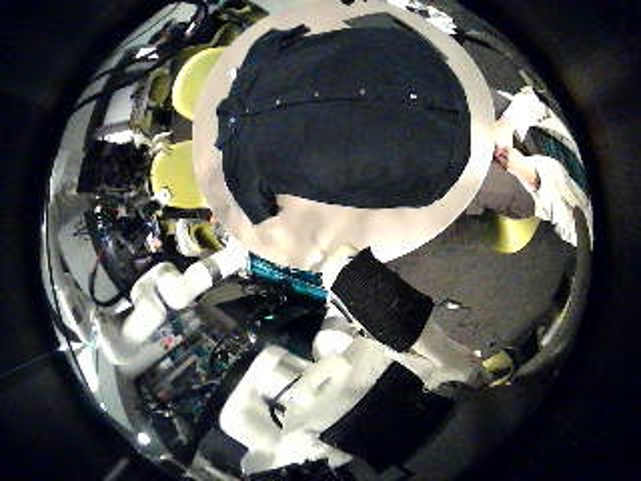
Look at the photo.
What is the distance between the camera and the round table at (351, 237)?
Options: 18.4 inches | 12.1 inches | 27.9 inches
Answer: 12.1 inches
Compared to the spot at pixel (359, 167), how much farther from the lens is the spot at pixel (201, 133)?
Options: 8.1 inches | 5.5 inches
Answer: 5.5 inches
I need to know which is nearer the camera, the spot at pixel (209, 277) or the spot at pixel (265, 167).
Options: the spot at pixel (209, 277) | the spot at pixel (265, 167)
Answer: the spot at pixel (265, 167)
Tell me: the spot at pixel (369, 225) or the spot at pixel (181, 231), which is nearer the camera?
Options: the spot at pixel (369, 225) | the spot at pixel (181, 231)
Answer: the spot at pixel (369, 225)
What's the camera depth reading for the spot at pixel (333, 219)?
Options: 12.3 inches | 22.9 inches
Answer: 12.3 inches
